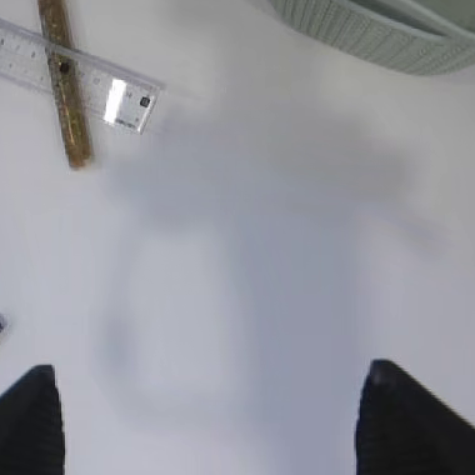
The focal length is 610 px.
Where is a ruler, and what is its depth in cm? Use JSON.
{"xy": [120, 96], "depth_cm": 35.0}
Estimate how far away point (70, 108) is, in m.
0.343
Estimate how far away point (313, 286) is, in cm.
35.2
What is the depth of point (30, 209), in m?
0.352
